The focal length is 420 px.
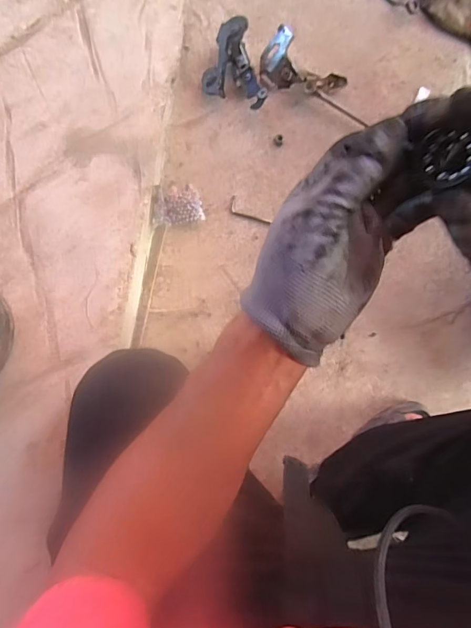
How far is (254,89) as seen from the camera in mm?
677

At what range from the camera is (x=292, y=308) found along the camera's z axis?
25.1cm

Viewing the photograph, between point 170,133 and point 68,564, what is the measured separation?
0.606 m

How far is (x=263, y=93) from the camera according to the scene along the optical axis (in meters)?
0.678

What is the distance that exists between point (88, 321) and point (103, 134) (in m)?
0.273

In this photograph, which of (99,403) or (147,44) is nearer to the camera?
(99,403)

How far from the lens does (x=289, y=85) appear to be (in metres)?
0.692

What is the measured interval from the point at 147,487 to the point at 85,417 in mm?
138

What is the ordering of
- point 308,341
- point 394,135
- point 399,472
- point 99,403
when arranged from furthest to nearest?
point 399,472
point 99,403
point 308,341
point 394,135

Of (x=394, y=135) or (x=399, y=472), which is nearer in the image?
(x=394, y=135)

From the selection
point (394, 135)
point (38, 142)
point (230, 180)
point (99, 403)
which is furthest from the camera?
point (230, 180)

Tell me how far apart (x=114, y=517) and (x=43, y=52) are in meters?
0.649

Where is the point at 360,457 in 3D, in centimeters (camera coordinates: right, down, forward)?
(17.9, 20.6, 60.3)

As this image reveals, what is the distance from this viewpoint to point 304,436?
2.331ft

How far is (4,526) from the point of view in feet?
1.460

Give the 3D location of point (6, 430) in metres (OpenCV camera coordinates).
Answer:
(-0.256, 0.130, 0.469)

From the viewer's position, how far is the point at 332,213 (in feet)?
0.752

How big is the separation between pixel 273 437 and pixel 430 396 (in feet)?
0.979

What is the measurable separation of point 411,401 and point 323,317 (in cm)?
56.9

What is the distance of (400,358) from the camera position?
0.752m

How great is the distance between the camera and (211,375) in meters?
0.278

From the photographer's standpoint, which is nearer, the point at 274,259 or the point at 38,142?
the point at 274,259

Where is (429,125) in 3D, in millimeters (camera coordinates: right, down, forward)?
(104, -101, 226)
